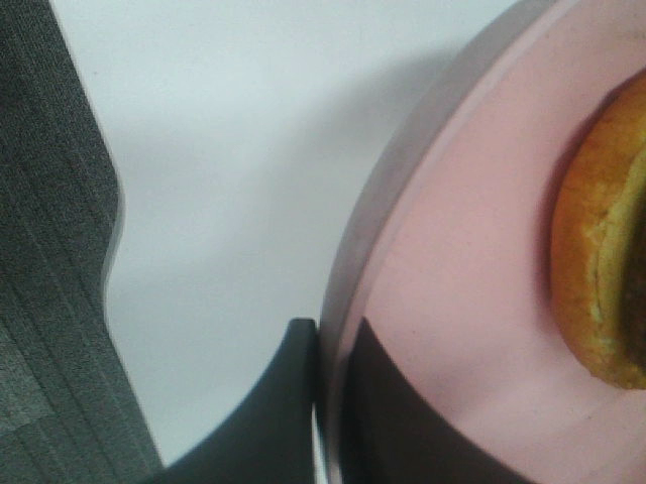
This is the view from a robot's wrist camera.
Where along the depth axis is the surface at (588, 446), counting from the camera (centimetres)? Tell me briefly.

That's 15.1 cm.

Straight-line distance, the surface at (13, 211) to the surface at (71, 417) (centimetres)? Tell me briefly.

I get 48.4 cm.

Is it the case that the surface at (71, 417) lies farther from the camera than the surface at (13, 211)?

yes

Distance from camera: which is greater, the surface at (65, 301) or the surface at (168, 317)? Tell me briefly.

The surface at (65, 301) sits farther back.

Depth order question: does the surface at (198, 346) come after the surface at (78, 400) going away from the camera?

no

